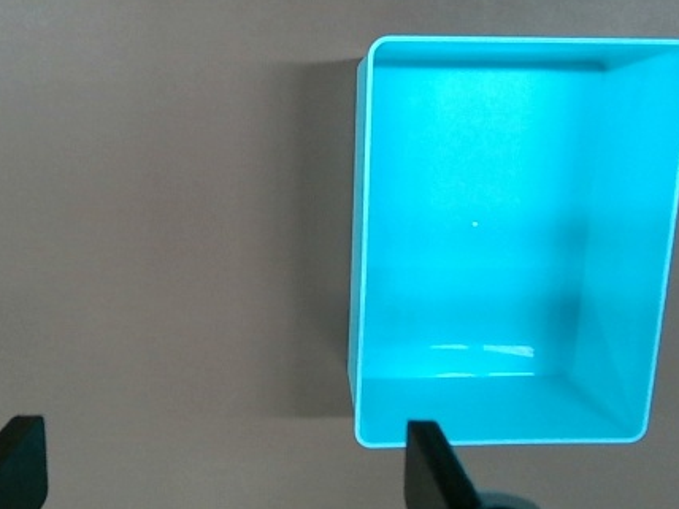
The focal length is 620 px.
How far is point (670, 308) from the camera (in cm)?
57.8
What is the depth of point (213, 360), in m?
0.576
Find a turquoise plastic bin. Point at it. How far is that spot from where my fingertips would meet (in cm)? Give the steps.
Where the fingertips would meet: pixel (231, 433), depth ≈ 16.4 cm
Turquoise plastic bin: pixel (519, 160), depth ≈ 54.9 cm
Ahead = object depth - fingertip depth = 54.9 - 16.4 = 38.5 cm
Right of the fingertips ≈ 23.3 cm
Down from the fingertips ≈ -10.4 cm
Distance = √(ahead² + right² + down²) = √(38.5² + 23.3² + (-10.4)²) = 46.2 cm
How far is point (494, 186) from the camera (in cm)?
55.3
